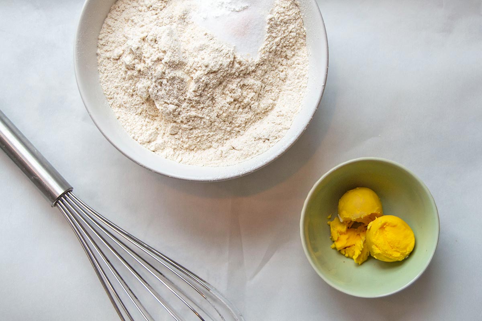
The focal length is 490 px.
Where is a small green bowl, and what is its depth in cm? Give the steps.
Position in the image: (393, 202)
Opposite edges: (344, 292), (395, 163)
Apparent size = √((395 − 344)² + (292 − 163)²) = 139 px
True size ≈ 9.8 cm
Depth = focal length × true size / apparent size = 490 × 9.8 / 139 = 34.5 cm
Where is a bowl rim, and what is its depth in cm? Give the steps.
Position in the image: (312, 193)
Opposite edges: (303, 248), (434, 199)
Apparent size = √((434 − 303)² + (248 − 199)²) = 140 px
True size ≈ 9.5 cm
Depth = focal length × true size / apparent size = 490 × 9.5 / 140 = 33.2 cm
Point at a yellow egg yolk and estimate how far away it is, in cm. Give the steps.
Position in the image: (390, 238)
Opposite edges: (367, 228), (412, 249)
Apparent size = √((412 − 367)² + (249 − 228)²) = 50 px
True size ≈ 3.4 cm
Depth = focal length × true size / apparent size = 490 × 3.4 / 50 = 33.3 cm
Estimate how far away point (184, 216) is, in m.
0.381
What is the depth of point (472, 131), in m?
0.373
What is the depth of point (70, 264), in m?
0.381
